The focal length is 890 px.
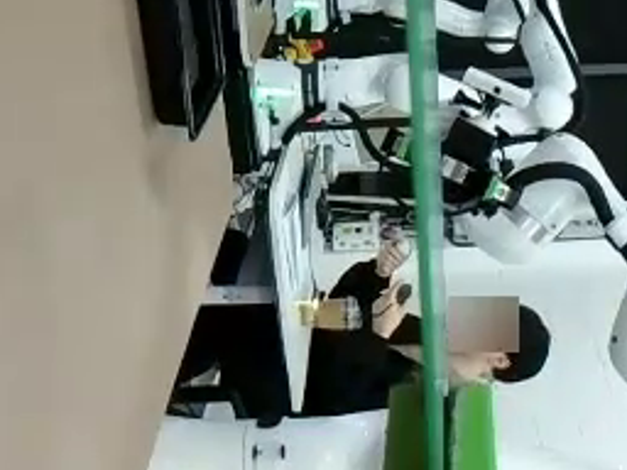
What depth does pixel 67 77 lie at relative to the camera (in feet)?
1.58

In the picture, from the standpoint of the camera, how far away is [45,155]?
17.57 inches

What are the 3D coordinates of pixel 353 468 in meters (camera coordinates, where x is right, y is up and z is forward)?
(0.037, -0.236, 0.876)

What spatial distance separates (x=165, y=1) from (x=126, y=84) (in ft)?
0.24

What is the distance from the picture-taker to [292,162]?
2224 millimetres

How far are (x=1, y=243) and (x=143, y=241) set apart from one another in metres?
0.23

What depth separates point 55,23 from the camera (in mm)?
459

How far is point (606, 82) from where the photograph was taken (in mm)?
4928

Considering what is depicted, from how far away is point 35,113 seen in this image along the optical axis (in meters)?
0.44

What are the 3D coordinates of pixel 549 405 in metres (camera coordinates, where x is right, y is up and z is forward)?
(1.100, -0.815, 4.036)

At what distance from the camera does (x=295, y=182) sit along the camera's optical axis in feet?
7.46

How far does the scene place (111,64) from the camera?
22.06 inches

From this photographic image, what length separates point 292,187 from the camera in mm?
2217

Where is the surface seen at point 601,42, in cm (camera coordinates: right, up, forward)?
(163.9, 110.8, 482.0)
